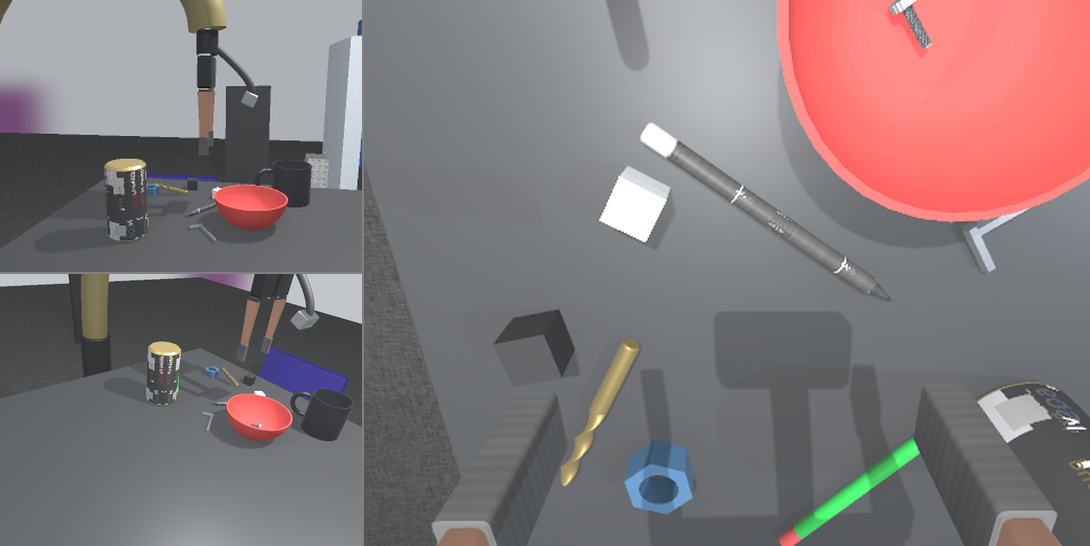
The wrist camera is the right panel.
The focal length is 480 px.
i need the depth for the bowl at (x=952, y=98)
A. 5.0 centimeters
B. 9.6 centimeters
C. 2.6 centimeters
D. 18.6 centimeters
D.
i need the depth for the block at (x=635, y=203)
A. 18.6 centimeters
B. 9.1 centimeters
A.
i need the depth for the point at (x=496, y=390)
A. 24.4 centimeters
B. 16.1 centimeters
A.
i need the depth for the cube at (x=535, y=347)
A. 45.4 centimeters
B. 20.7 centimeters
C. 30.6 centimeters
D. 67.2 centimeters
B.
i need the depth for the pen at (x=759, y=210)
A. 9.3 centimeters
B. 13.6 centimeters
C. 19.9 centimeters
C.
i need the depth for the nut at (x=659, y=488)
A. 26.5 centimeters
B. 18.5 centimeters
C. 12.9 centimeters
A.
